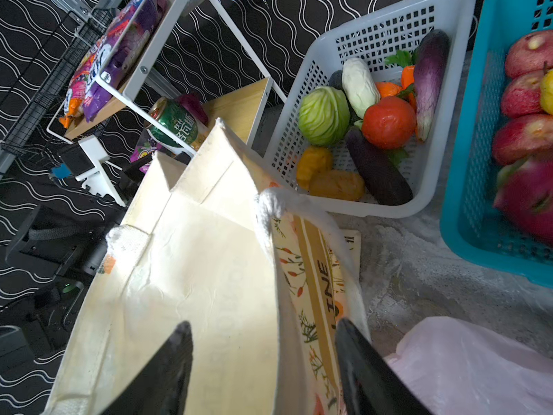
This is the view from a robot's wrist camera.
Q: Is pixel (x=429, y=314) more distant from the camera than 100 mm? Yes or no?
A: yes
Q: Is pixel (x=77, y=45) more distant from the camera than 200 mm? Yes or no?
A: yes
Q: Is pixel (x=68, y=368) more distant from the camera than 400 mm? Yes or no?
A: no
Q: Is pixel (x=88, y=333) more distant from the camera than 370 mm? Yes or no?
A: no
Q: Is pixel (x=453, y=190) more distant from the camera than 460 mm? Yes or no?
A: no
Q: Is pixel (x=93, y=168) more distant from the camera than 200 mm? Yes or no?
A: yes
